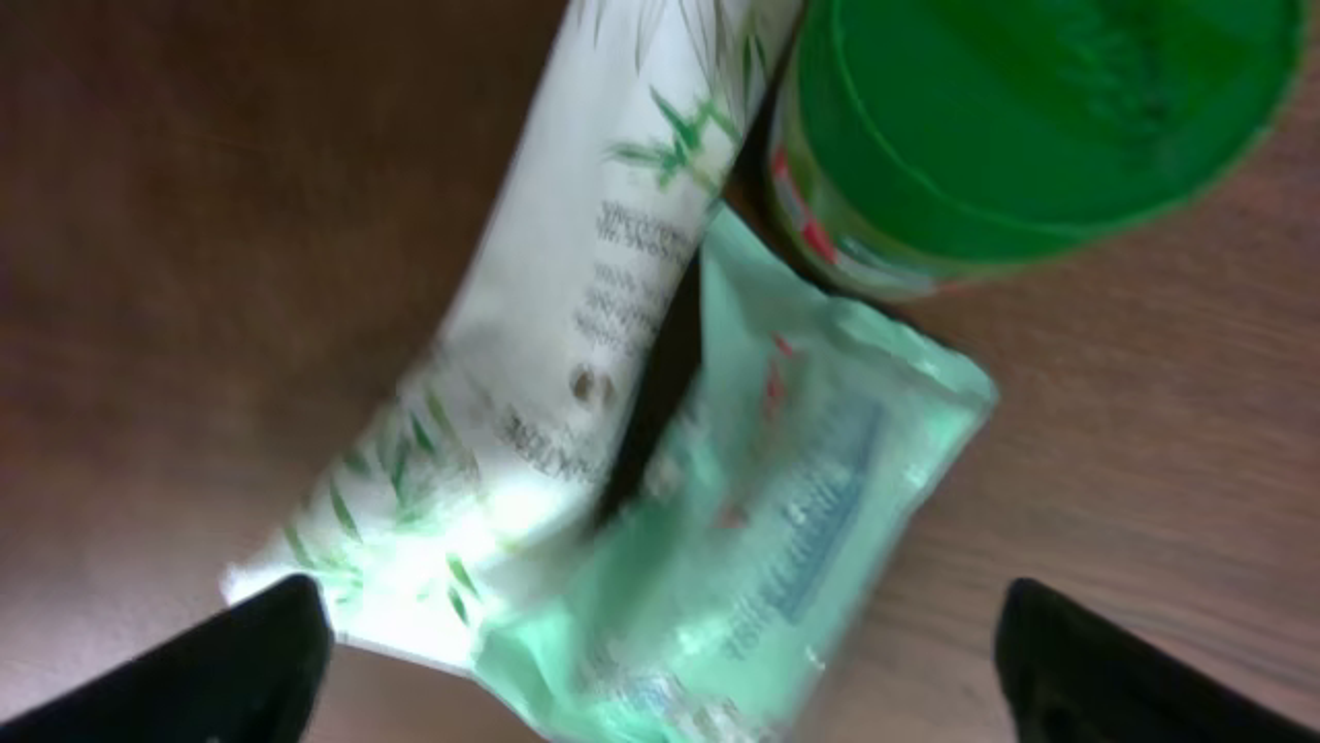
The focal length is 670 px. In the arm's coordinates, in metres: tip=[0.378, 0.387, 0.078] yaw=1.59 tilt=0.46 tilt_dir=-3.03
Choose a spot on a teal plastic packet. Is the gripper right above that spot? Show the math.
Teal plastic packet: pixel (675, 651)
Spot straight below the gripper: (662, 552)
Offset right in the image ≈ 0.003 m
Offset up in the image ≈ -0.018 m
Image right, in the arm's axes = (cos(yaw), sin(yaw)) = (cos(1.59), sin(1.59)) = (-0.019, 1.000)
Image up, in the arm's axes = (-sin(yaw), cos(yaw)) = (-1.000, -0.019)
Move = offset right × image right + offset up × image up = 0.003 × (-0.019, 1.000) + (-0.018) × (-1.000, -0.019) = (0.018, 0.003) m
Goal = tip + move = (0.378, 0.387) + (0.018, 0.003) = (0.396, 0.390) m
Distance to move = √(0.018² + 0.003²) = 0.018 m
Lined up (within 0.02 m)? 0.018 < 0.02, so yes
